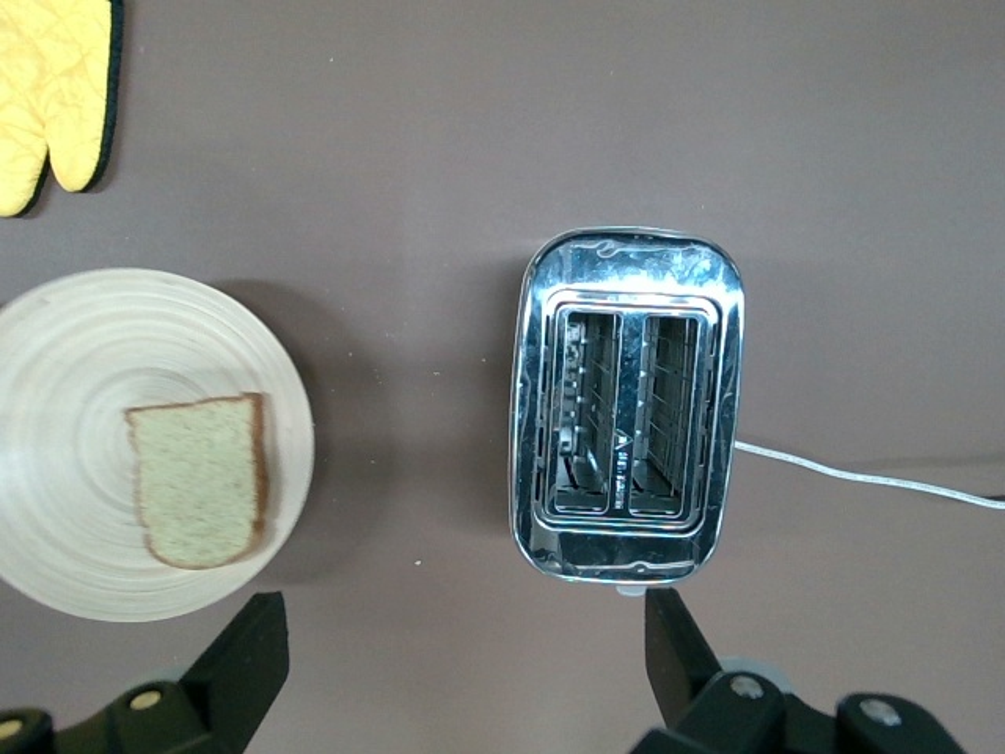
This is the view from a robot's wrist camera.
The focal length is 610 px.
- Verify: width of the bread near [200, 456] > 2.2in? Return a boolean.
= true
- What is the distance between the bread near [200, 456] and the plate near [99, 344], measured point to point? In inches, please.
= 5.7
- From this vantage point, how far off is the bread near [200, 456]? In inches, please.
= 22.5
